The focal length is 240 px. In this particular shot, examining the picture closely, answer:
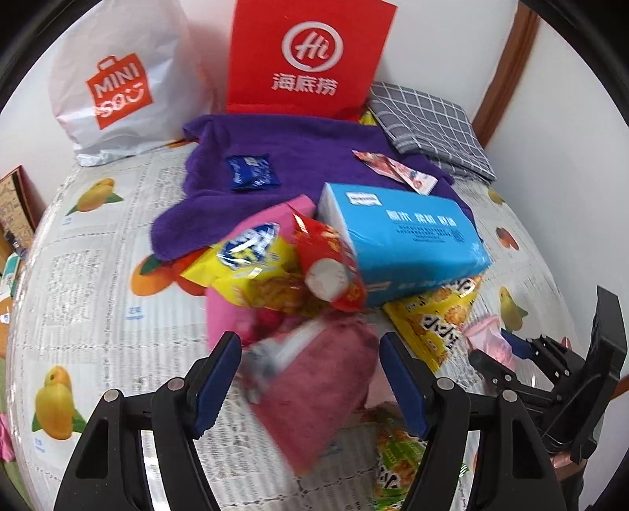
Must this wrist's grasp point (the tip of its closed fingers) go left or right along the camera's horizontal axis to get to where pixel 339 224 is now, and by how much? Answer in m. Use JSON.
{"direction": "right", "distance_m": 0.021}

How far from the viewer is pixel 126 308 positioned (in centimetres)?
15.0

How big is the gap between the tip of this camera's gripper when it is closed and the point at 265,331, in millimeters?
33

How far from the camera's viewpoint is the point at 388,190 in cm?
19.7

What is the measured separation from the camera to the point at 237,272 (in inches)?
5.07

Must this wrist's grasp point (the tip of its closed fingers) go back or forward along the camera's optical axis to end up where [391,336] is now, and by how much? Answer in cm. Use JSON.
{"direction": "back", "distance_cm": 2.4}

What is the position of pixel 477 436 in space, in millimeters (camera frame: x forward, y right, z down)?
(140, 151, 148)

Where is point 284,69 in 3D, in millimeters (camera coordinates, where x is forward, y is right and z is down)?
(251, -37, -288)

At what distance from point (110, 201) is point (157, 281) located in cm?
14.6

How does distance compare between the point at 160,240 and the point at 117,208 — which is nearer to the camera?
the point at 160,240

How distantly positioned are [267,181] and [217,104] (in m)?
0.215

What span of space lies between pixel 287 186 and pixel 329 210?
9.6cm

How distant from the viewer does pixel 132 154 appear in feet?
0.839

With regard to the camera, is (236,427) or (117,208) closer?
(236,427)

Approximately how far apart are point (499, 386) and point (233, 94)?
1.537 ft

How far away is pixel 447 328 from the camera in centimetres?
16.1

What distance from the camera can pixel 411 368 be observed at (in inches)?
3.28

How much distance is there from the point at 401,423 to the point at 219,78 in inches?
19.79

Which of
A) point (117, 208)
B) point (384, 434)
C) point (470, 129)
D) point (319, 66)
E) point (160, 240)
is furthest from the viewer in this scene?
point (470, 129)

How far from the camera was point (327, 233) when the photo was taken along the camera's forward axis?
127 mm

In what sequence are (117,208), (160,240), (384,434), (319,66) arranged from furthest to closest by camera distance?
(319,66), (117,208), (160,240), (384,434)

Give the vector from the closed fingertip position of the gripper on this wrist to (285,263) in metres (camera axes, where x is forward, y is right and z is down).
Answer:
(-0.002, -0.013, -0.040)

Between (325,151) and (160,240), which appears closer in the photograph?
(160,240)

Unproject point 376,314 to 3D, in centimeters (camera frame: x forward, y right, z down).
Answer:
(19.4, 5.5, 3.4)

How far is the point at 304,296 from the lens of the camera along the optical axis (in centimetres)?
14.7

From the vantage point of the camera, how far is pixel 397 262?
15.5cm

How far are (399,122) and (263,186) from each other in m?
0.274
